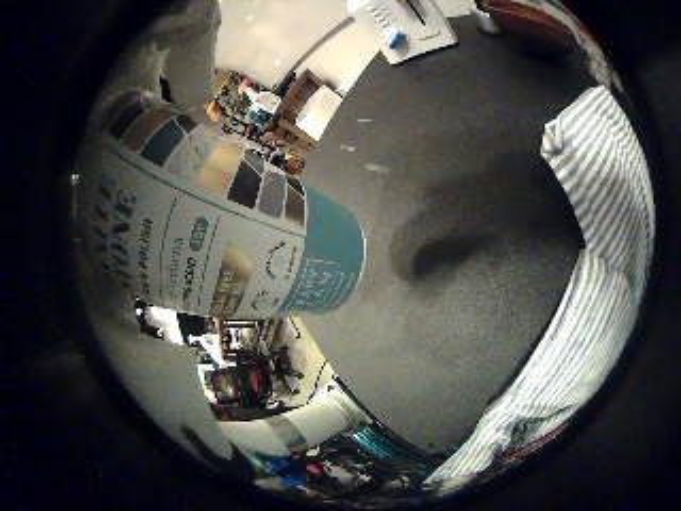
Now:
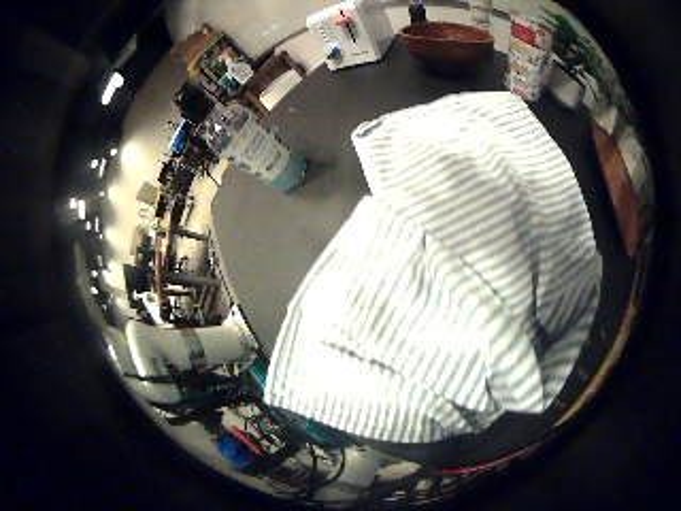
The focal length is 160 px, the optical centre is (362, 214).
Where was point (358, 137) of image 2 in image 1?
[551, 154]
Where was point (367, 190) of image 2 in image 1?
[572, 238]
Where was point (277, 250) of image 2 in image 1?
[435, 349]
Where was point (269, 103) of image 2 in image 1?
[309, 127]
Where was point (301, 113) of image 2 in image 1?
[384, 122]
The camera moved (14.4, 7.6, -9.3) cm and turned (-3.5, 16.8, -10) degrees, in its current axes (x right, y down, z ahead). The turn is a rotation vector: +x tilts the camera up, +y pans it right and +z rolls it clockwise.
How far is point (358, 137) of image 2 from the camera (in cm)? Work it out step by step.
Match in image 1: (551, 154)
Lens distortion: too large to triangulate
Depth by eye ≈ 21.1 cm
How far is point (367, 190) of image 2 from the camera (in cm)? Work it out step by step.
Match in image 1: (572, 238)
Lens distortion: too large to triangulate
Depth by eye ≈ 20.7 cm
